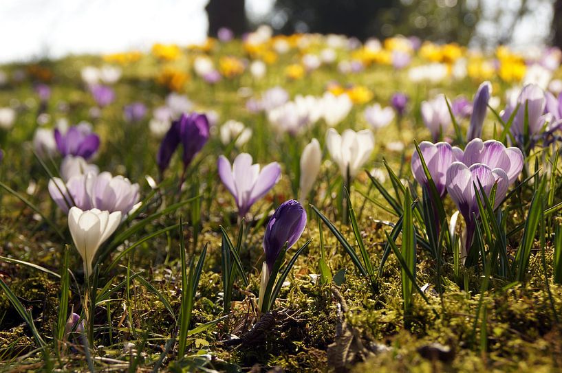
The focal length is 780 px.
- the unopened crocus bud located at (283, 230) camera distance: 49.4 centimeters.
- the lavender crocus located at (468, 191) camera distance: 48.8 centimeters.
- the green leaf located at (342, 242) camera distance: 50.9 centimeters.
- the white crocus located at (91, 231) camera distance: 52.8 centimeters.
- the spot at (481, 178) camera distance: 48.3 centimeters.
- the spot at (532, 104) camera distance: 58.9 centimeters.
